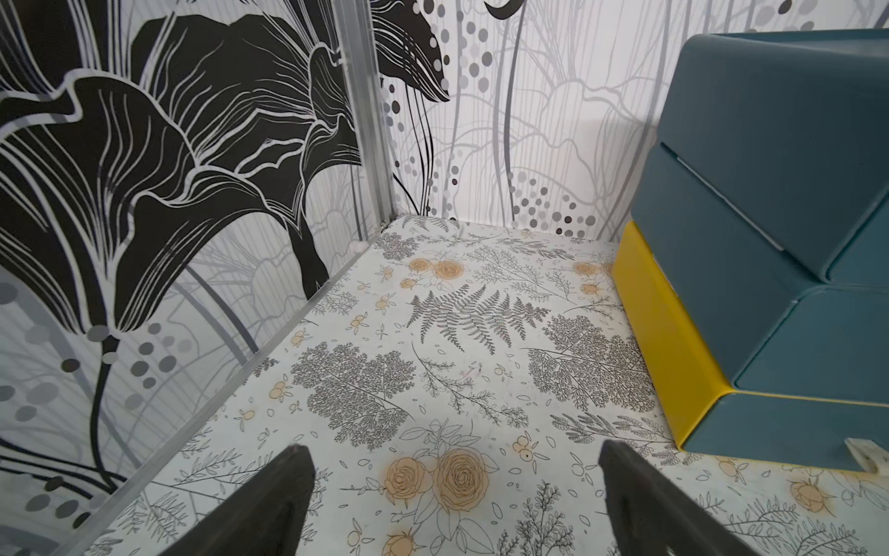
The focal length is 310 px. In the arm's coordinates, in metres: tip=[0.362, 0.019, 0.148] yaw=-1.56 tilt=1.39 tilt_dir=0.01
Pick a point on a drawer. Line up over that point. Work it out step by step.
Drawer: at (769, 192)
Where the gripper would land: below the picture
Error right in the picture ≈ 0.170 m
Error up in the picture ≈ 0.111 m
Picture right, in the arm's axes = (cos(yaw), sin(yaw)) = (cos(-1.56), sin(-1.56)) = (0.011, -1.000)
Picture up, in the arm's axes = (-sin(yaw), cos(yaw)) = (1.000, 0.011)
Move = error right × picture right + error up × picture up = 0.170 × (0.011, -1.000) + 0.111 × (1.000, 0.011) = (0.113, -0.169) m
Goal = tip + move = (0.362, 0.019) + (0.113, -0.169) = (0.475, -0.150) m
Length of the move = √(0.113² + (-0.169)²) = 0.203 m
Lined up to begin with (within 0.02 m)? 0.203 ≥ 0.02, so no
